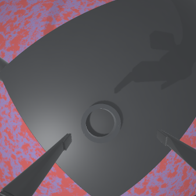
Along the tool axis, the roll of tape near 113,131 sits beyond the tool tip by 17.0cm.
